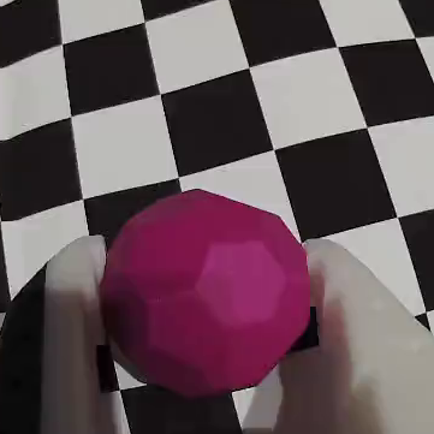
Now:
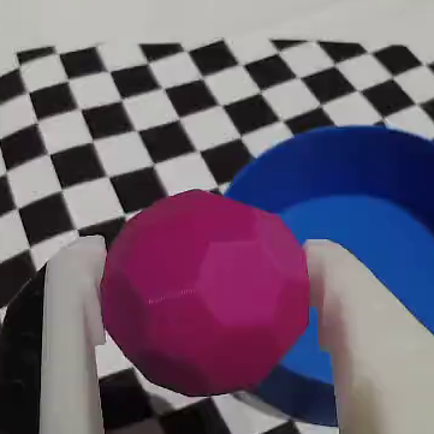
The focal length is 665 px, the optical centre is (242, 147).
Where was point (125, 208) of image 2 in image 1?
[413, 30]
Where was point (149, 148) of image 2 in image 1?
out of view
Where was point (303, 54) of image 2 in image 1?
out of view
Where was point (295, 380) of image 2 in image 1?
out of view
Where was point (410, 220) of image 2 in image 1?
out of view
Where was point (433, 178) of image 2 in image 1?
out of view
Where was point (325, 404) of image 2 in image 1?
out of view
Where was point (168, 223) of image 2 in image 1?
on the gripper
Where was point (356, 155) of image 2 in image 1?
out of view
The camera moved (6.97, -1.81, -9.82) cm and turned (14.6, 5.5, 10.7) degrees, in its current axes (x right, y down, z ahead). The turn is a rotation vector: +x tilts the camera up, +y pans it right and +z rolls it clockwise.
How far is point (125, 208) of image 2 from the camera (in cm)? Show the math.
Match in image 1: (413, 30)
Lens distortion: too large to triangulate
Depth ≈ 25.6 cm
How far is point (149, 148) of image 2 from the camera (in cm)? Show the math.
Match in image 1: out of view, so can't triangulate
Depth ≈ 27.8 cm
